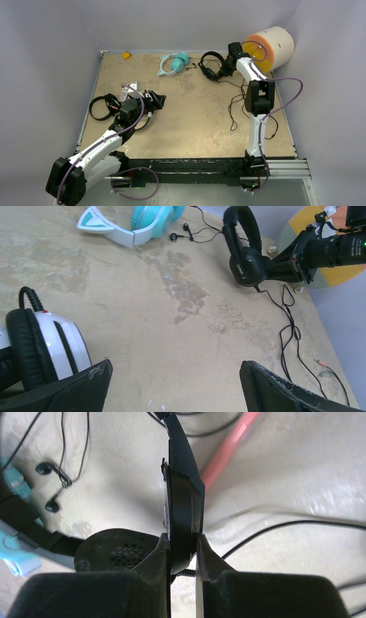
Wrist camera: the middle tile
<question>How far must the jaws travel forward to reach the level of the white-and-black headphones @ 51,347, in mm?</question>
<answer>roughly 23 mm</answer>
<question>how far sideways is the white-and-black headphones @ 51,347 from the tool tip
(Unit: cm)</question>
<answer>10.4 cm to the left</answer>
